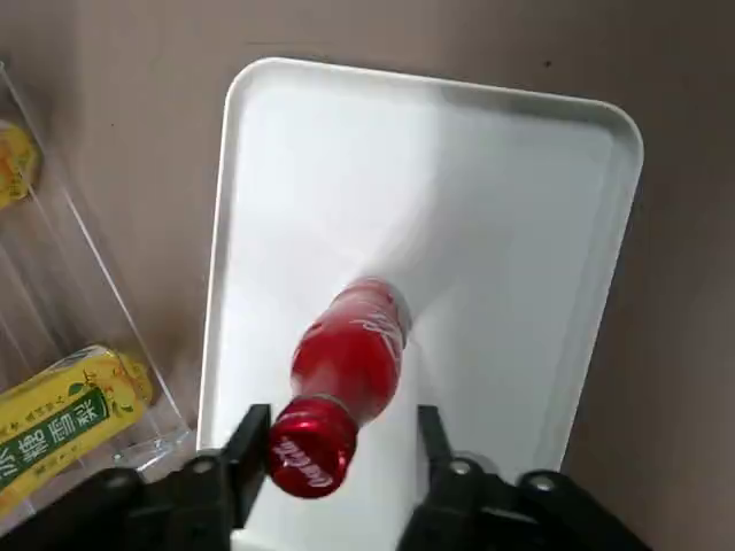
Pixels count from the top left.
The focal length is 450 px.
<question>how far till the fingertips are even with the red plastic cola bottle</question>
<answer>0.026m along the approach axis.</answer>
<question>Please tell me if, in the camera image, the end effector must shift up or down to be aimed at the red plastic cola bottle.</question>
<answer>That's a move up.</answer>
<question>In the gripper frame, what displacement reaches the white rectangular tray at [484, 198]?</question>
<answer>Go 0.082m right, 0.088m up and 0.153m forward.</answer>
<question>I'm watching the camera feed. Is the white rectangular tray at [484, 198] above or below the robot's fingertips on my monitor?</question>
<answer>The white rectangular tray at [484, 198] appears above the robot's fingertips in the frame.</answer>
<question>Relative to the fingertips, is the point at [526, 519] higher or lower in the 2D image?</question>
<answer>The point at [526, 519] is lower in the 2D image.</answer>
